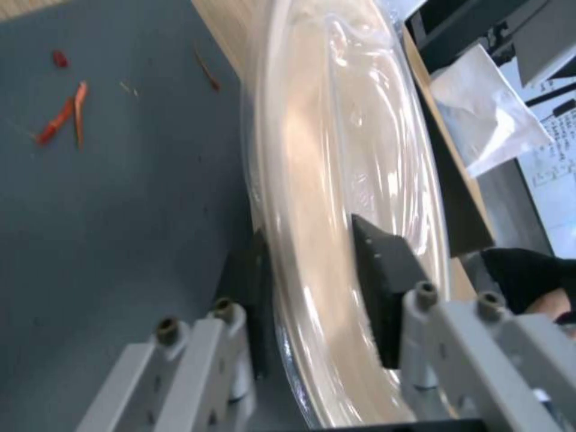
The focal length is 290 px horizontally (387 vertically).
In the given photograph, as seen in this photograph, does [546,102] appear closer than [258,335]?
No

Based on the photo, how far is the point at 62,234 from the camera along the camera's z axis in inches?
4.67

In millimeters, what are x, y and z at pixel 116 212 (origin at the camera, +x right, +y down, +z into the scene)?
(-80, -2, 135)

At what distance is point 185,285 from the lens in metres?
0.149

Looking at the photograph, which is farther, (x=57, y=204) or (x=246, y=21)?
(x=246, y=21)

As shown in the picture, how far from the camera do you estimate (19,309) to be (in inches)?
4.10

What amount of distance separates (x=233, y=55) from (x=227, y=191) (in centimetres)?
9.2

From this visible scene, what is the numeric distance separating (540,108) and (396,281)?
2.614 m

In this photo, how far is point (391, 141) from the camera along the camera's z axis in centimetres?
17.6

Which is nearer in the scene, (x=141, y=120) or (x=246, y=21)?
(x=141, y=120)

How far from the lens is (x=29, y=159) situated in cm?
11.8

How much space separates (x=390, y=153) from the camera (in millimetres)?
175

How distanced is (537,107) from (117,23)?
262.8 cm

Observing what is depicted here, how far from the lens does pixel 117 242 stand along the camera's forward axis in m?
0.132

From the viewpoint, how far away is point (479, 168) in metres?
0.352

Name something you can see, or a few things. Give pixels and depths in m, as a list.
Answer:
- bowl [324, 149]: 0.149 m

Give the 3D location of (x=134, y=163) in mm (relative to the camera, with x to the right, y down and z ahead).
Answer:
(-77, -21, 148)

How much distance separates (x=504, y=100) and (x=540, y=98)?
2.292 meters
